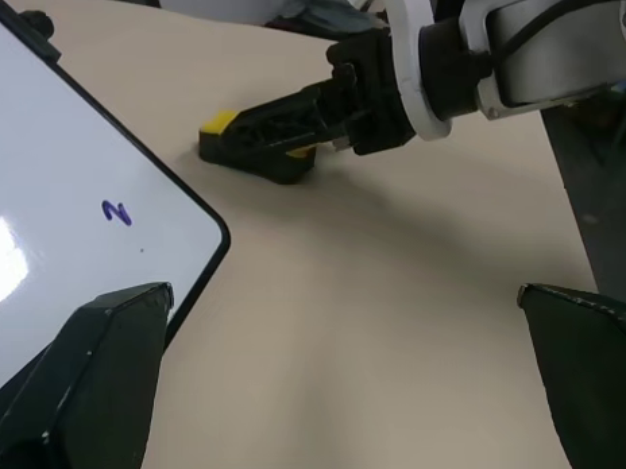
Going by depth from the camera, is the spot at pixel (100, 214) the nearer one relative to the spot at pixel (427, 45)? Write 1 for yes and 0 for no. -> 1
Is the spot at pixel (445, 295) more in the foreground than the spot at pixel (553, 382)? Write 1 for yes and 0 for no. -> 0
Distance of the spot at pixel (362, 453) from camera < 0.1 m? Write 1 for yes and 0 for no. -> 0
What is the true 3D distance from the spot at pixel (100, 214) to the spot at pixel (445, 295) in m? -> 0.157 m
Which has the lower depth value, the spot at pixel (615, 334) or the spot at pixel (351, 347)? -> the spot at pixel (615, 334)
